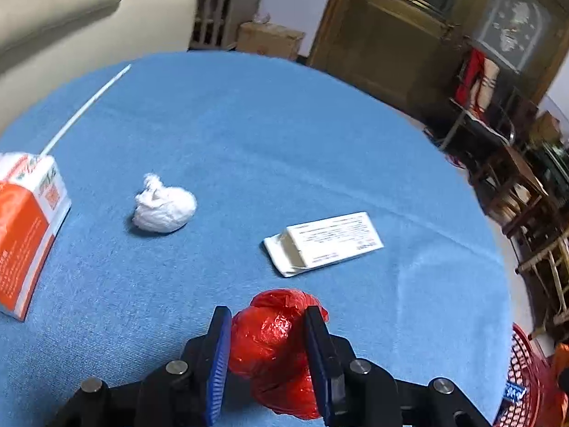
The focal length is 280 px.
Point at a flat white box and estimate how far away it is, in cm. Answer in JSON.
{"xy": [324, 241], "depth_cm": 25.1}
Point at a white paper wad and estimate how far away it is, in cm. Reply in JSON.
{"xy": [164, 209], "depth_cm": 22.8}
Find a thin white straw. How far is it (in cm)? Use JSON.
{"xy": [79, 112], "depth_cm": 32.1}
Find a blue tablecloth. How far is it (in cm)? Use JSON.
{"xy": [265, 133], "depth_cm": 36.8}
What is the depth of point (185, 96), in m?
0.39
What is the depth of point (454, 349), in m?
0.24
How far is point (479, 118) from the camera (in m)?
1.62
